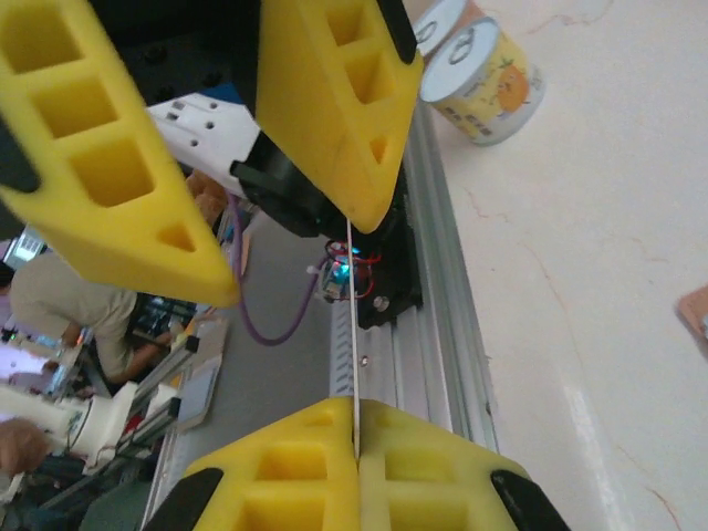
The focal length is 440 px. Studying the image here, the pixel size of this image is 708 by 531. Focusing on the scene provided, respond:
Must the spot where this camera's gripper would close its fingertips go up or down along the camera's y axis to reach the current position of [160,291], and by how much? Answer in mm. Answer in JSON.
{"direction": "up", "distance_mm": 29}

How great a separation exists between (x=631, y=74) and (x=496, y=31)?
0.094 meters

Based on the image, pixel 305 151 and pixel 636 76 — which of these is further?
pixel 636 76

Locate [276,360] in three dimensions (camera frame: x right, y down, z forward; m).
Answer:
(-0.089, 0.110, 0.508)

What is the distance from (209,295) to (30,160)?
0.035 metres

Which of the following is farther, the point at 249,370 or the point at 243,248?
the point at 243,248

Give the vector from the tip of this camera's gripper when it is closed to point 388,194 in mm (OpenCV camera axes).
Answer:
(7, -50, 3)

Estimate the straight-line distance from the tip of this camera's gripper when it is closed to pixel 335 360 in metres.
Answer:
0.319

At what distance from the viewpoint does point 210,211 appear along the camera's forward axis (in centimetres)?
94.5

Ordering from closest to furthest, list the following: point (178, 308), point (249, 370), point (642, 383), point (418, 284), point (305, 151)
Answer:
point (305, 151), point (642, 383), point (418, 284), point (249, 370), point (178, 308)

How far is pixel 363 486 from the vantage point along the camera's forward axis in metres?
0.060

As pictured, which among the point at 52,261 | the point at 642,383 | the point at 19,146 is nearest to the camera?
the point at 19,146

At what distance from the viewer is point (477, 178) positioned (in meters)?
0.355

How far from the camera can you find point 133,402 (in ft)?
2.921

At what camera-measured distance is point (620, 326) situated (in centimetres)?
21.6

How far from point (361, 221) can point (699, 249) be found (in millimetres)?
187

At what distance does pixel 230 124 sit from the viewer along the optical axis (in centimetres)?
33.7

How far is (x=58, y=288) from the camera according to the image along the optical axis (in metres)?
2.323

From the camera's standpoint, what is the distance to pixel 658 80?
0.846ft

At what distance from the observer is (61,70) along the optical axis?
70 millimetres

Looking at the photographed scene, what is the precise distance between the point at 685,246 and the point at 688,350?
5.2cm

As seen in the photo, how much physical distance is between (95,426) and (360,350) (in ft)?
2.402

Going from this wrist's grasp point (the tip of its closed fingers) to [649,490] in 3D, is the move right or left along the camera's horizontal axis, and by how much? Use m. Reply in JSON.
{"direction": "right", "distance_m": 0.123}

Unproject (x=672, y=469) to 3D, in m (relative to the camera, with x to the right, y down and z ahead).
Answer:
(0.131, 0.084, 0.176)

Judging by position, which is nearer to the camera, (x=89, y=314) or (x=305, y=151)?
(x=305, y=151)

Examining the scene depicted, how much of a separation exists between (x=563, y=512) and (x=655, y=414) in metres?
0.062

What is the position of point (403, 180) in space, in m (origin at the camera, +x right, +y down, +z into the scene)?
(0.052, -0.085, 0.438)
